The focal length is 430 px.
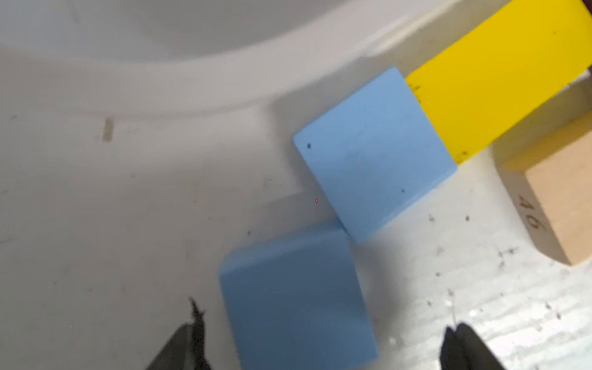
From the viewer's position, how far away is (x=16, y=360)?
4.69 inches

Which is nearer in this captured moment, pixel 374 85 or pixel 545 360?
pixel 374 85

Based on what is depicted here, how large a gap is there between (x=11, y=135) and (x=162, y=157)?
3.8cm

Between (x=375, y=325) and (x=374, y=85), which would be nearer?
(x=374, y=85)

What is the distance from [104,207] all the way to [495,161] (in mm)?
104

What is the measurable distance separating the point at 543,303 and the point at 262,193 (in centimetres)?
8.1

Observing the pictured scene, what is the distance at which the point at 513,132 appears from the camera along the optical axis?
115mm

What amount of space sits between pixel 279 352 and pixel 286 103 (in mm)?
55

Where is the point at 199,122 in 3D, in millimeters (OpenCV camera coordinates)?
(-25, -16, 114)

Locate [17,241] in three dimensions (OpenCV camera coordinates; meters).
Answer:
(-0.069, 0.012, 0.116)

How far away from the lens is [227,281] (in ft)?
0.337

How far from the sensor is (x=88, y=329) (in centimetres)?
11.9

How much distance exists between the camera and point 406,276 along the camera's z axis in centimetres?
11.9

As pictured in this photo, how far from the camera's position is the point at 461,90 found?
10.1 centimetres

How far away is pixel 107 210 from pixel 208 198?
1.00 inches

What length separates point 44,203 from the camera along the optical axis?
115mm

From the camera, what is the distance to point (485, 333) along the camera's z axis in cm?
12.0

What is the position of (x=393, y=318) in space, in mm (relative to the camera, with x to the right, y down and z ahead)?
(26, 31, 120)

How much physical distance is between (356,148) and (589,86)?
7.1cm

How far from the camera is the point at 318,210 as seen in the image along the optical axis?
117mm
